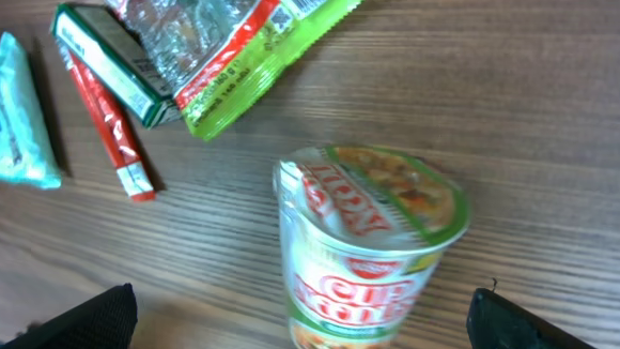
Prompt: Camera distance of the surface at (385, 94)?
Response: Roughly 8.0 inches.

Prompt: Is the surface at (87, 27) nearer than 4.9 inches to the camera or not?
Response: No.

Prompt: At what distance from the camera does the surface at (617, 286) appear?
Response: Roughly 7.8 inches.

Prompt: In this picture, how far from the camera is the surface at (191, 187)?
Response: Roughly 10.7 inches.

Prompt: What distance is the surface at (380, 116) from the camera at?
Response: Roughly 8.2 inches.

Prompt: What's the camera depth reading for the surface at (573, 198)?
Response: Roughly 7.5 inches.

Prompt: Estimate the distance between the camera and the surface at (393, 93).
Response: Roughly 7.9 inches.

